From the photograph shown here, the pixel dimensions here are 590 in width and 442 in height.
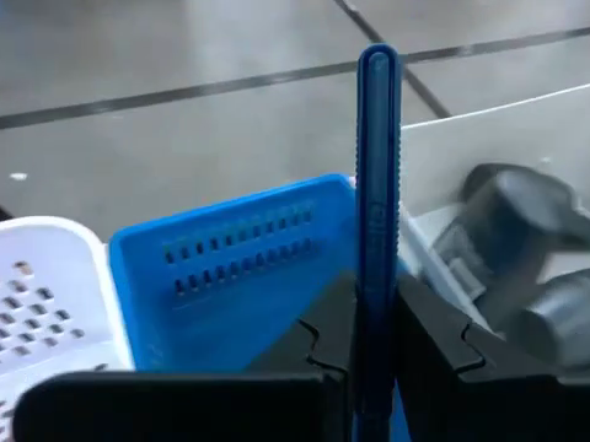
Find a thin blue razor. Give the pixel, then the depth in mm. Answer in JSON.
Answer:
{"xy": [377, 147], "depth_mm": 81}

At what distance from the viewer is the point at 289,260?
22.3 cm

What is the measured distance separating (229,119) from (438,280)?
4.928 feet

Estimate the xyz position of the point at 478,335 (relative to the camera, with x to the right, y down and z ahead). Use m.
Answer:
(0.032, 0.020, 0.066)

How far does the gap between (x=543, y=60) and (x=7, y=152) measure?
2171 millimetres

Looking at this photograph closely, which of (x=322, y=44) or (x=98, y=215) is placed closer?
(x=98, y=215)

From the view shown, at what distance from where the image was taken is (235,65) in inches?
70.62

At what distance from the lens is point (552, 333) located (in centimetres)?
16.7

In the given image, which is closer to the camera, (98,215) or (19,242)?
(19,242)

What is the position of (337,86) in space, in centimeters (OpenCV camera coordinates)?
(19.1, -59.5, 175.3)

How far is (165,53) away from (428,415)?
6.548 ft

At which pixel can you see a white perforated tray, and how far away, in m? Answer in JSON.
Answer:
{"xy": [10, 295], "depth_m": 0.155}

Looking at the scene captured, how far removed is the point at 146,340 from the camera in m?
0.156

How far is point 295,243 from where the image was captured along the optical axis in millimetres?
219

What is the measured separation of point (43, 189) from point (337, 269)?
4.443ft

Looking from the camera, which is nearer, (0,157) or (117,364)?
(117,364)

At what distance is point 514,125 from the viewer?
0.722 feet

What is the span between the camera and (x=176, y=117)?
1.547 metres

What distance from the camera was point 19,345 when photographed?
0.177 metres
